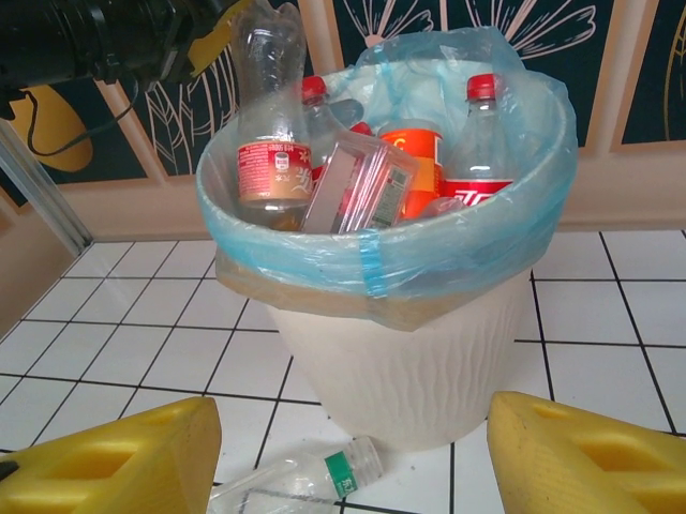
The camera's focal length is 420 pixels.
> Can you tell me which way the gripper should slide sideways to line up with the blue-green liner at (472, 252)?
Right.
> Which is it in the photo: is the red-labelled bottle at (475, 139) up or down from the blue-green liner at (472, 252)?
Up.
> Looking at this image, would you say the orange bottle at (413, 150) sits within 14cm of the gripper's fingertips in a direct line? Write 1 for yes and 0 for no.
0
> Is the end effector positioned to the right of the red-labelled bottle at (475, 139)? Write 1 for yes and 0 for no.
0
